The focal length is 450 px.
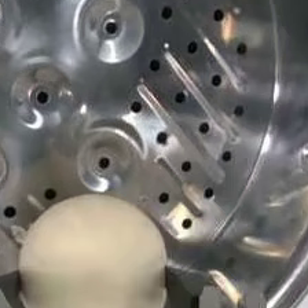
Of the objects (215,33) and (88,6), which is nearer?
(88,6)

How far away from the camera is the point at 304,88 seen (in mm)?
261

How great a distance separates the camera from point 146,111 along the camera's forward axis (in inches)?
10.06

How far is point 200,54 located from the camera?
263 mm

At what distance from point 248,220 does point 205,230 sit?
0.03 m

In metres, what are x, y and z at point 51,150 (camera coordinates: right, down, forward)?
(-0.055, -0.002, 0.240)

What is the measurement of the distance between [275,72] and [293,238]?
95 mm

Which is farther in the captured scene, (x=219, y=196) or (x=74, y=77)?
(x=219, y=196)

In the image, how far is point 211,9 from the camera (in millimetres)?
262

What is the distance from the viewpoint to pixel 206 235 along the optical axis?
0.908 ft

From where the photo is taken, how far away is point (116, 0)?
23.9 cm

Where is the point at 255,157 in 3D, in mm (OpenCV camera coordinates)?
(58, 2, 281)

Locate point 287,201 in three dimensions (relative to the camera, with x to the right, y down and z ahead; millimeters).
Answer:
(70, 26, 255)

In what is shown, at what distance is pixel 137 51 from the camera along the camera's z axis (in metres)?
0.25

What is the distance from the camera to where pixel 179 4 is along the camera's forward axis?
0.25 metres

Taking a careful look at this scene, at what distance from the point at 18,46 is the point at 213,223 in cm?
15.1

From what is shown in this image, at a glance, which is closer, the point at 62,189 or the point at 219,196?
the point at 62,189

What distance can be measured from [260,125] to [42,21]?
0.14 metres

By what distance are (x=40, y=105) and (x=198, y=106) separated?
0.09 metres

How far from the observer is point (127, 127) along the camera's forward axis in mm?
252

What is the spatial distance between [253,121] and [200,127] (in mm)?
33
